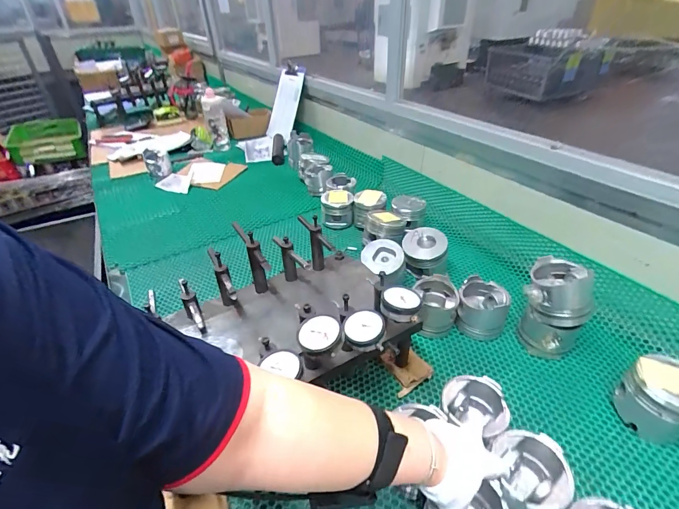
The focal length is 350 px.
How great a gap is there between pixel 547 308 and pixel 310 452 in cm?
51.1

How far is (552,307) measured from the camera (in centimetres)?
61.3

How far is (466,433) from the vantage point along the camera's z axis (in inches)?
18.39

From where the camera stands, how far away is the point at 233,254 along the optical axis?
107.0cm

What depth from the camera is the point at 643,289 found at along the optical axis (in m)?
0.688

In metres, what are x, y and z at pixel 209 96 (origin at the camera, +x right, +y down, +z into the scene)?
(-0.616, -0.750, 1.680)

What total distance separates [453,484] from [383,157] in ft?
3.589

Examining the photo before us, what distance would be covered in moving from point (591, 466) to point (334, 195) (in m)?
0.858

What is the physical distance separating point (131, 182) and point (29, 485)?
1.521 meters

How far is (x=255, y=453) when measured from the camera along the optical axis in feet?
0.914

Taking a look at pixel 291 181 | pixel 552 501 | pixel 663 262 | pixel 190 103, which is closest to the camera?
pixel 552 501

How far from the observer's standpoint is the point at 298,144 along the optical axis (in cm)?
148.3

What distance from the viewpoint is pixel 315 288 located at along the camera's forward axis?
659 millimetres

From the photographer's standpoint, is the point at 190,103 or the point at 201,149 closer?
the point at 201,149

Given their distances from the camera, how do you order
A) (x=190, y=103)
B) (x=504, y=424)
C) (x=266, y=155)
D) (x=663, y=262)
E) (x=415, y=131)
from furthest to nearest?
(x=190, y=103)
(x=266, y=155)
(x=415, y=131)
(x=663, y=262)
(x=504, y=424)

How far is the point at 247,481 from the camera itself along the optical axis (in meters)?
0.284

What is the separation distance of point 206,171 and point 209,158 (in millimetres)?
172

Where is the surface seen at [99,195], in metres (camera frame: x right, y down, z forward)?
(-0.933, -0.230, 1.374)

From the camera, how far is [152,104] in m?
2.440

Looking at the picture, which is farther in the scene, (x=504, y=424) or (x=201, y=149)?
(x=201, y=149)

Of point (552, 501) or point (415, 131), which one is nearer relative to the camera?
point (552, 501)

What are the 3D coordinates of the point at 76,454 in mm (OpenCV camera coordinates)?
(-135, 102, 181)

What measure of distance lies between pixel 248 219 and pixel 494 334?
2.744 feet
